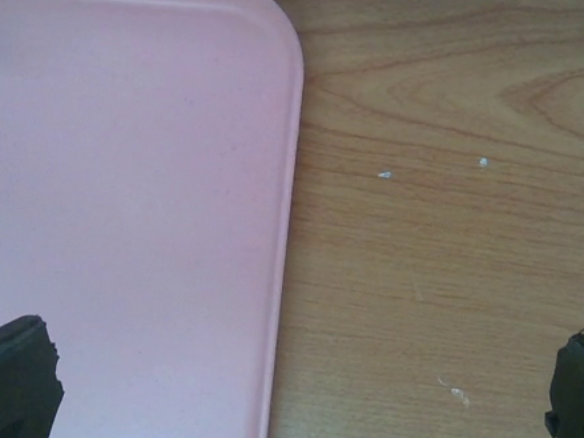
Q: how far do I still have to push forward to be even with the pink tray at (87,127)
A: 115 millimeters ahead.
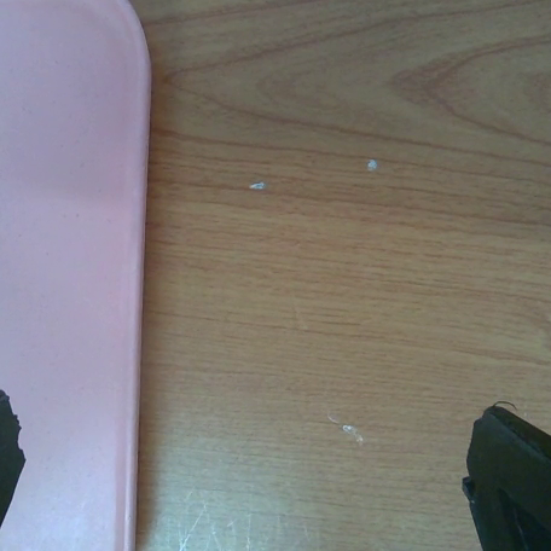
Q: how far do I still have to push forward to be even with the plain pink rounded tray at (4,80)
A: 90 millimeters ahead.
